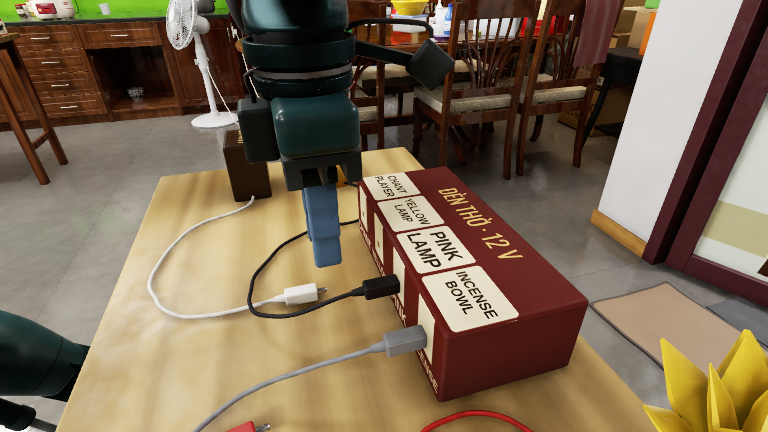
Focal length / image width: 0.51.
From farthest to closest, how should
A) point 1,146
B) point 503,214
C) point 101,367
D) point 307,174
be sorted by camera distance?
point 1,146, point 503,214, point 101,367, point 307,174

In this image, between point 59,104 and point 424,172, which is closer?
point 424,172

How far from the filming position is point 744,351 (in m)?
0.14

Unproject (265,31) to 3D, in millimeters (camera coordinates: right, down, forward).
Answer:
(-67, -104, 226)

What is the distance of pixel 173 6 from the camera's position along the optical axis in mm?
2918

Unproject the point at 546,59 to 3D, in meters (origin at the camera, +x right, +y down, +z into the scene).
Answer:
(1.806, -1.739, 4.472)

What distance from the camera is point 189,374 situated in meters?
0.31

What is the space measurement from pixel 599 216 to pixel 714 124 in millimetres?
636

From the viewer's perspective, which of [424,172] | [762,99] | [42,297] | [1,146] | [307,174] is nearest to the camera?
[307,174]

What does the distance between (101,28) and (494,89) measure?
3.04 meters

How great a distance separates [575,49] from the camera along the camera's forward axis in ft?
7.07

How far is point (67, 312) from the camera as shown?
149.6 cm

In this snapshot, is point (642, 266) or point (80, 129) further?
point (80, 129)

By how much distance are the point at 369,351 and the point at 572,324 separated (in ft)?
0.47

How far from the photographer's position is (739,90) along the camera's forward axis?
1.33m

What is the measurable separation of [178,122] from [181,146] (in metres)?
0.63

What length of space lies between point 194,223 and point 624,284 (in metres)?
1.63

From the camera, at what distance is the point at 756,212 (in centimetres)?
139.6

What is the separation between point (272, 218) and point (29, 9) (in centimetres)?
430.0

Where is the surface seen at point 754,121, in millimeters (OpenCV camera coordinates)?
(1206, -308, 1310)

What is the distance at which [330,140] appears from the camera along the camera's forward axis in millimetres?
230

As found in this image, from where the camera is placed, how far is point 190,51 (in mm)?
3350
